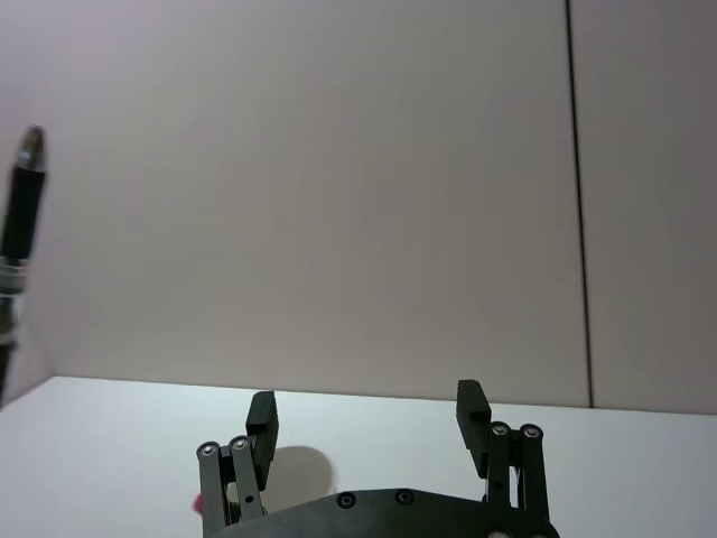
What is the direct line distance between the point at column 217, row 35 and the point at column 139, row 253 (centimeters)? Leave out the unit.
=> 35.0
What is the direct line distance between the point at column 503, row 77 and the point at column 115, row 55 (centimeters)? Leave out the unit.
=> 46.2
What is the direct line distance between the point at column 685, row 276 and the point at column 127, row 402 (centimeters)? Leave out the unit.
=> 78.2
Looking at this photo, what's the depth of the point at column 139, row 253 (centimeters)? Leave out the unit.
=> 67.2
